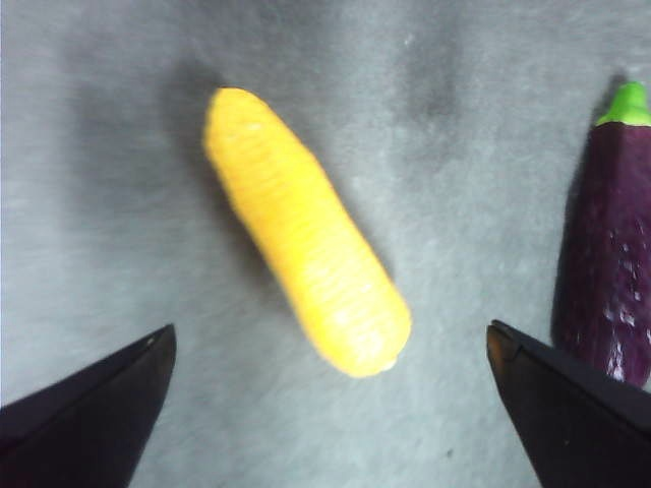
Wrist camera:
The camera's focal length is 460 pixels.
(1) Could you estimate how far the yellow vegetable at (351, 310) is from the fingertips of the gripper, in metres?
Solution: 0.063 metres away.
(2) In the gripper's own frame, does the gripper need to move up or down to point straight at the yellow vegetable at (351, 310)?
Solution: Shift down.
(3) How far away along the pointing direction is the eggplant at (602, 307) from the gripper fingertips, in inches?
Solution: 3.7 inches.
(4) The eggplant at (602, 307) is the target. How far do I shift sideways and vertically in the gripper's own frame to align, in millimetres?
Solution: Move 135 millimetres to the right and 40 millimetres down.
